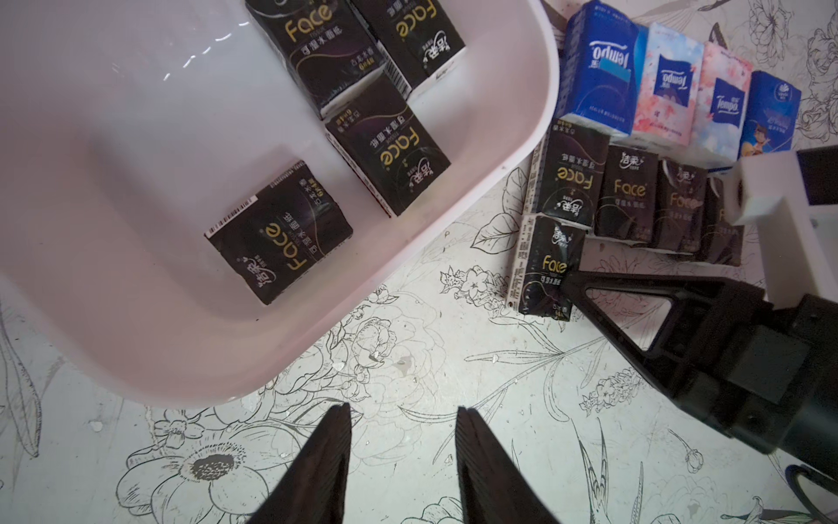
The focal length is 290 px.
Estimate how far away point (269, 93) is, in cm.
17.5
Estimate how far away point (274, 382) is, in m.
0.185
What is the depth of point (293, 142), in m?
0.180
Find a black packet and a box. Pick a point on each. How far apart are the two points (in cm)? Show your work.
Black packet: at (283, 230), depth ≈ 15.8 cm
Box: at (333, 60), depth ≈ 16.0 cm
Gap across the image ≈ 9.0 cm
Depth gap = 16.0 - 15.8 = 0.2 cm
Straight-line distance = √(gap across the image² + depth gap²) = √(9.0² + 0.2²) = 9.0 cm
